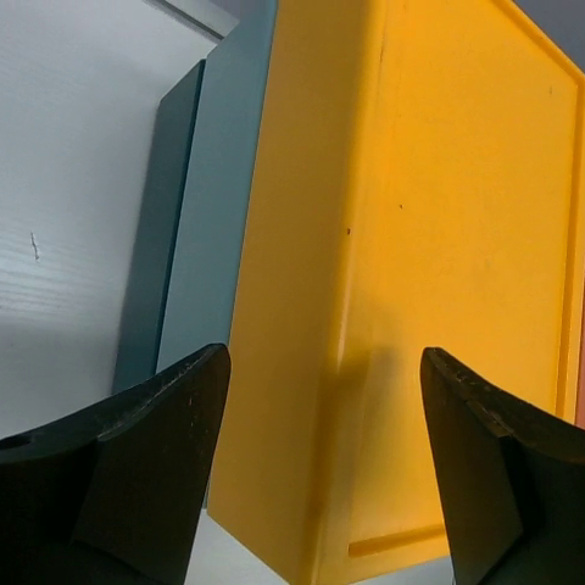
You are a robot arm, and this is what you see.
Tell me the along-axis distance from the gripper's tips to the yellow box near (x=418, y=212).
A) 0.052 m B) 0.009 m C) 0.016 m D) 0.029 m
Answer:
A
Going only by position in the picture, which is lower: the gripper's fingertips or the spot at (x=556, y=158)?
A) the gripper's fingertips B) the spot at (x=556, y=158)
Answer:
A
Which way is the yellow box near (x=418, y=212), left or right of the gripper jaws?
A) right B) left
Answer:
A
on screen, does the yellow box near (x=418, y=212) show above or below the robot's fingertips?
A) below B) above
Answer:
B
